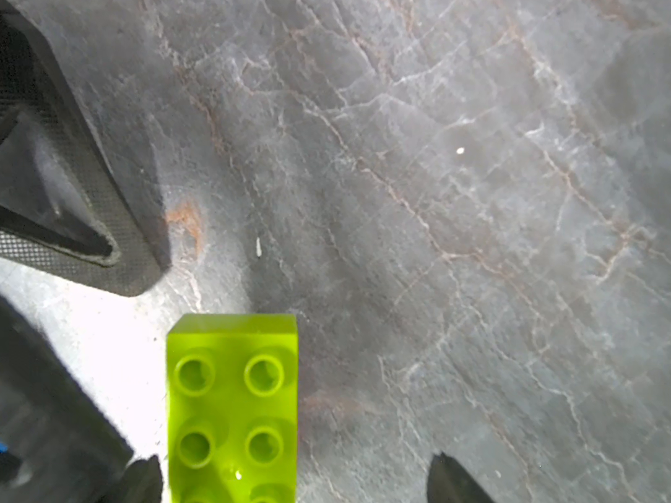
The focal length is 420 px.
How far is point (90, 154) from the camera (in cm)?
12.4
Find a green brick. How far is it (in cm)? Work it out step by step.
Position in the image: (229, 354)
Opposite edges: (169, 458), (296, 458)
Size in pixels = 296 - 169 = 127 px
Actual size ≈ 3.0 cm
Distance from the camera = focal length · actual size / size in pixels = 420 · 3.0 / 127 = 9.9 cm
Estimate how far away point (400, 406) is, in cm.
14.0
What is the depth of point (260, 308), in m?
0.142
